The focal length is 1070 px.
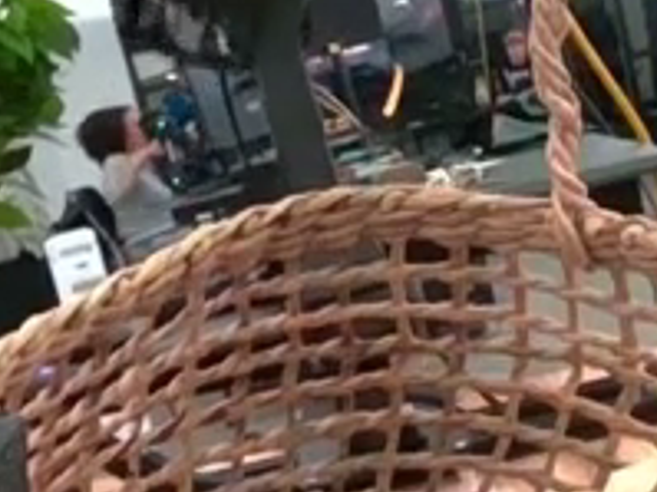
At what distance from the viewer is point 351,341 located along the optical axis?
47.5 centimetres

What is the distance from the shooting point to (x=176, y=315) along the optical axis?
1.408 ft

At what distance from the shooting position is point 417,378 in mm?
487

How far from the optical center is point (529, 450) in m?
0.49

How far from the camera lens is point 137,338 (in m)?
0.41

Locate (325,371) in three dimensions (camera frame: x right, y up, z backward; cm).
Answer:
(-0.2, -5.7, -48.0)

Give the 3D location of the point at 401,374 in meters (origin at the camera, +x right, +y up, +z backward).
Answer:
(0.033, -0.059, -0.482)

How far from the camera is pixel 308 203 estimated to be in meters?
0.44

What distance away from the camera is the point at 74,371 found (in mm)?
393

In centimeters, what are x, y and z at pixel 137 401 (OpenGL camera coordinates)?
(-7.7, -6.2, -42.4)

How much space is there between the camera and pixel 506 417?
0.48m

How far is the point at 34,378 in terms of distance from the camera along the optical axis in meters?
0.37
